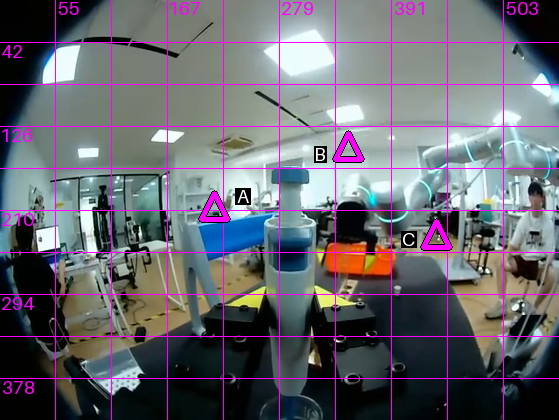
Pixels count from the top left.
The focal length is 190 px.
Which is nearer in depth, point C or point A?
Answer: It looks like point C is nearer.
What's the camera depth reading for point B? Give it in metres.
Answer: 4.80 meters.
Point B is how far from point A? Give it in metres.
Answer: Roughly 4.18 meters.
